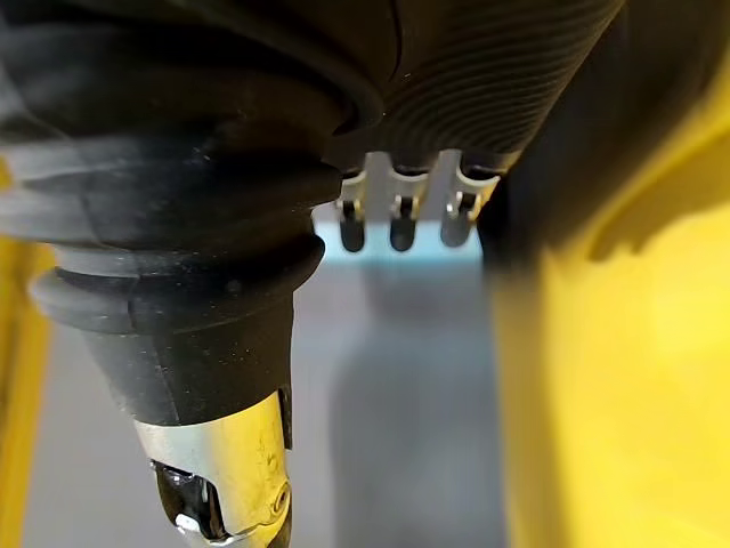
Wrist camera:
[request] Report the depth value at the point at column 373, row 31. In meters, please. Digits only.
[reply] 0.05
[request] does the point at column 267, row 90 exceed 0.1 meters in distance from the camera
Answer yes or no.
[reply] No.
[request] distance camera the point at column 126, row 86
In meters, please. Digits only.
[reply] 0.04
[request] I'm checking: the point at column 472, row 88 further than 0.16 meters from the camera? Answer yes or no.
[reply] No.
